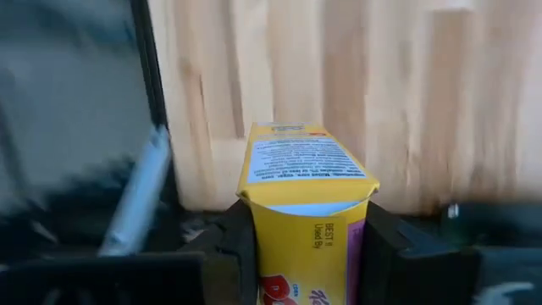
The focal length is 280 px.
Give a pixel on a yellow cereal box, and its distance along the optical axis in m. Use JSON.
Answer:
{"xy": [306, 195], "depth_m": 0.078}

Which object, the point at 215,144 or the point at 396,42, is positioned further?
the point at 215,144

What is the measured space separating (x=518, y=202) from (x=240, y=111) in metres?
0.306

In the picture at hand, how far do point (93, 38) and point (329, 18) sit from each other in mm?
272

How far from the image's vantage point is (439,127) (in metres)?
0.273

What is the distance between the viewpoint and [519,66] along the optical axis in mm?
248

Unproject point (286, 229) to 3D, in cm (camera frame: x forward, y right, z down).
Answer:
(7.5, 0.3, 2.1)

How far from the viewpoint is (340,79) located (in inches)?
10.97

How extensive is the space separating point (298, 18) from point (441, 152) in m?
0.199

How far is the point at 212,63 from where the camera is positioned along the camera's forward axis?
0.976 feet

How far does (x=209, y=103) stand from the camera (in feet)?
1.016

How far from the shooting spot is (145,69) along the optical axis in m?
0.310

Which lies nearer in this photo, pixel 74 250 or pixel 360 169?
pixel 360 169

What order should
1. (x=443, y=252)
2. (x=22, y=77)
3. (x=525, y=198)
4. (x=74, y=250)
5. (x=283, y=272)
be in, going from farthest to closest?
(x=74, y=250) → (x=22, y=77) → (x=525, y=198) → (x=283, y=272) → (x=443, y=252)

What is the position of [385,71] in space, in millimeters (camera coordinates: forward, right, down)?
(269, 108, -81)

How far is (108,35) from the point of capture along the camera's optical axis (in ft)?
1.030

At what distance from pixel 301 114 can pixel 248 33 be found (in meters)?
0.100

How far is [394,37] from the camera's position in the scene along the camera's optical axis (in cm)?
26.0
